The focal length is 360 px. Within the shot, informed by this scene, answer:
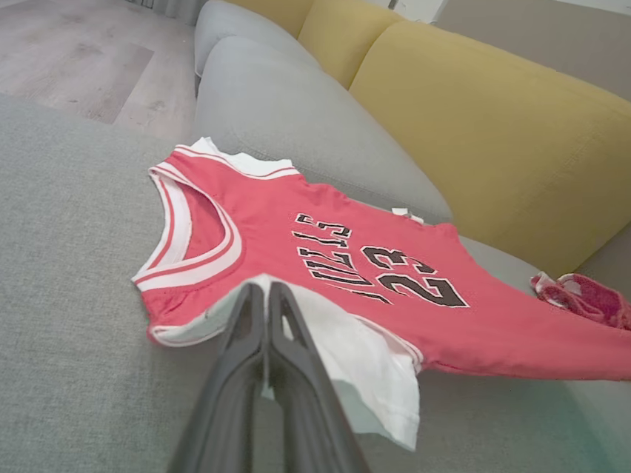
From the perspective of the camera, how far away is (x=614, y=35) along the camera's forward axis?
105.9cm

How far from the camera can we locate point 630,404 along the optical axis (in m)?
0.431

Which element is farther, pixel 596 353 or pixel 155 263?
pixel 596 353

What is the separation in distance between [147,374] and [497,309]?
1.006ft

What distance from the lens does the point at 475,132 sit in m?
0.956

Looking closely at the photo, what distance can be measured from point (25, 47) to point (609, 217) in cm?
197.3

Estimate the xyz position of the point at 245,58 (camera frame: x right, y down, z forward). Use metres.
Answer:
(-0.214, -0.542, 1.116)

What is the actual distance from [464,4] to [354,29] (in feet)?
1.507

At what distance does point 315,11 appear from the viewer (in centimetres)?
243.6

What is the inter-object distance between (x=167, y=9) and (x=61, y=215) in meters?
3.530

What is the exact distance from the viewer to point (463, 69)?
107.1cm

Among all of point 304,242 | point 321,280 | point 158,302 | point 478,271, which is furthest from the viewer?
point 478,271

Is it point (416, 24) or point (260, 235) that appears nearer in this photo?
point (260, 235)

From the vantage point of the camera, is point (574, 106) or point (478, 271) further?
point (574, 106)

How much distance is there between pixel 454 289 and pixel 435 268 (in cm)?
3.9

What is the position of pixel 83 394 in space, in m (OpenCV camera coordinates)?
(-0.116, 0.079, 0.161)

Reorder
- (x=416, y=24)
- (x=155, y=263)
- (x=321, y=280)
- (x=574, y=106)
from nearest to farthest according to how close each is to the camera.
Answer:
(x=155, y=263), (x=321, y=280), (x=574, y=106), (x=416, y=24)

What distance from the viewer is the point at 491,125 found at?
0.922 metres

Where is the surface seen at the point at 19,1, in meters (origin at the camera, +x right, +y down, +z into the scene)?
(-1.545, -1.255, 1.730)

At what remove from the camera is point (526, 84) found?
0.890 metres

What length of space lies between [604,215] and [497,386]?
692mm

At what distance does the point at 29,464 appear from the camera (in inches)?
5.15

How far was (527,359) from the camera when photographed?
0.848 ft
